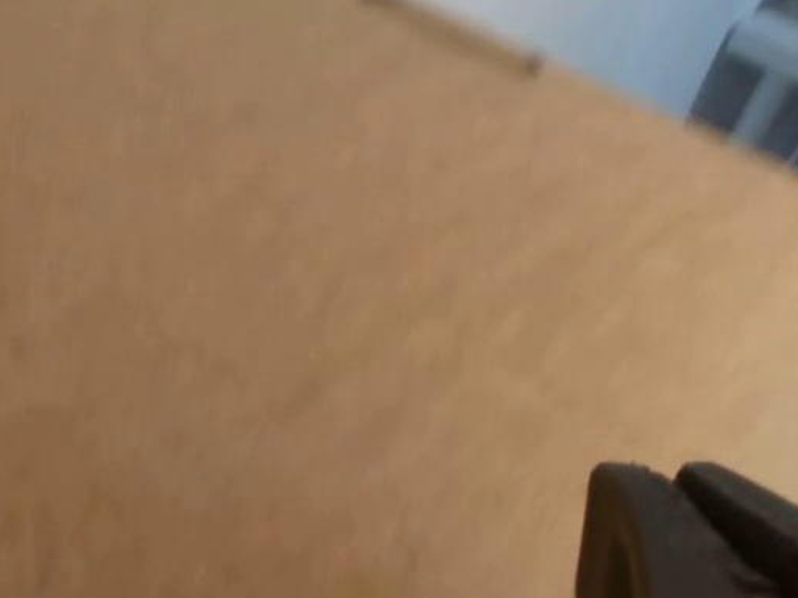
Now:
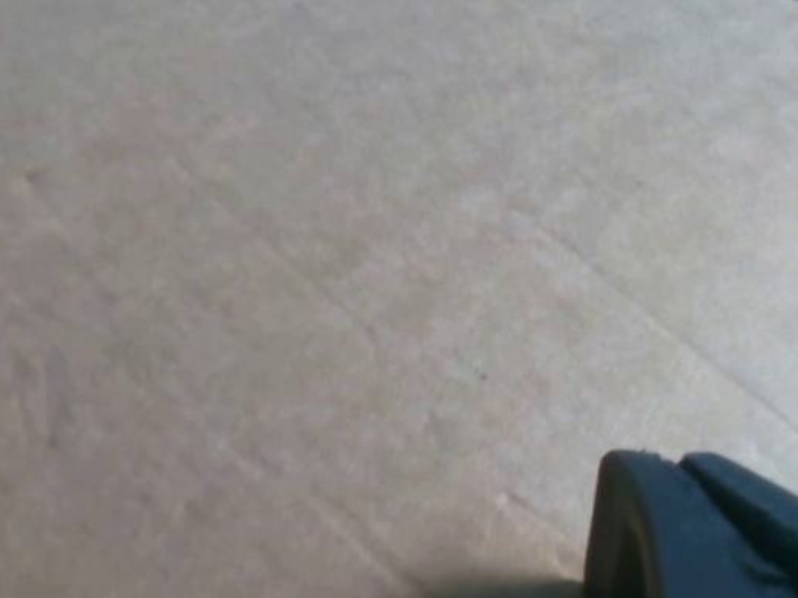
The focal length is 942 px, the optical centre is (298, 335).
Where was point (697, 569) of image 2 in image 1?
on the gripper
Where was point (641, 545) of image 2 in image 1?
on the gripper
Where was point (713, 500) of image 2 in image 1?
on the gripper
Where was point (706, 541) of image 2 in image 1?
on the gripper
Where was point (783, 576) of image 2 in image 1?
on the gripper
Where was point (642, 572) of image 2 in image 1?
on the gripper
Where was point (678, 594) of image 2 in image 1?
on the gripper
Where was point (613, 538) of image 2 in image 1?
on the gripper
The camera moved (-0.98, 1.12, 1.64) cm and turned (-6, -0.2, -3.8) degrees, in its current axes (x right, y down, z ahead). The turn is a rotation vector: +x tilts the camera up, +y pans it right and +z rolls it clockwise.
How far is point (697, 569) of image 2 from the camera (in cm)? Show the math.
Match in image 1: it moves with the camera, so can't triangulate
Depth ≈ 8.6 cm
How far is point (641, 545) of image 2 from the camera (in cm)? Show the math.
Match in image 1: it moves with the camera, so can't triangulate
Depth ≈ 9.2 cm
